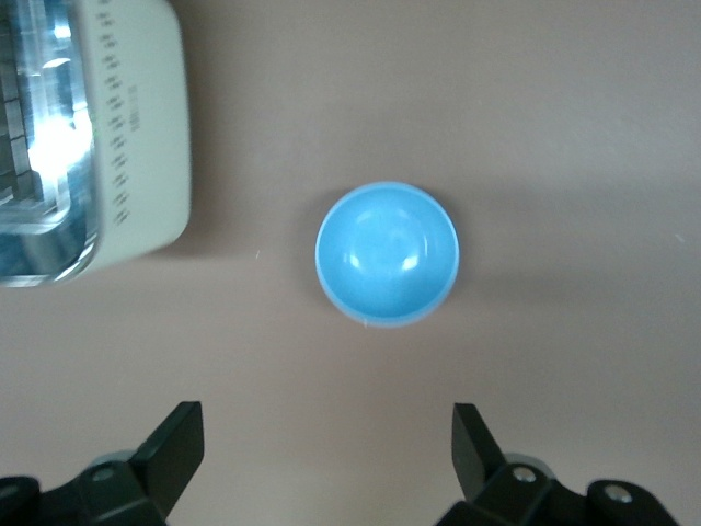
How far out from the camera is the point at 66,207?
277 millimetres

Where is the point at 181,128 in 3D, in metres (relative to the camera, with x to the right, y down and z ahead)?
(-0.159, -0.128, 0.389)

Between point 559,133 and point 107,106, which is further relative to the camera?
point 559,133

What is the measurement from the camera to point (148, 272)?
46.3cm

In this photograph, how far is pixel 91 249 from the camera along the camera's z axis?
0.29 metres

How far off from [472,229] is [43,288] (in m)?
0.48

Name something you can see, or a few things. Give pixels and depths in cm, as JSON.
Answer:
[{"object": "blue bowl", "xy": [386, 253], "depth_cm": 43.3}]

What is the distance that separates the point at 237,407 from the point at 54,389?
21.9cm

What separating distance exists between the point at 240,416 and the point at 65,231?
300mm

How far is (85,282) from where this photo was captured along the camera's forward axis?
46.8 centimetres

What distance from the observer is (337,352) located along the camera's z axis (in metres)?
0.48

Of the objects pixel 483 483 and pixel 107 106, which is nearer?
pixel 483 483

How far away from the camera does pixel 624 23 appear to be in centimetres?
39.7

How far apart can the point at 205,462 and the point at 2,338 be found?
0.28m

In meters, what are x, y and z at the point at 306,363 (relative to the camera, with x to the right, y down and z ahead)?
(-0.054, 0.108, 0.480)

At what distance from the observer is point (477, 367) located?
474mm

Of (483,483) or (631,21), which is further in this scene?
(631,21)

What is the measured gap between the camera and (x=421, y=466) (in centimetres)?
50.3
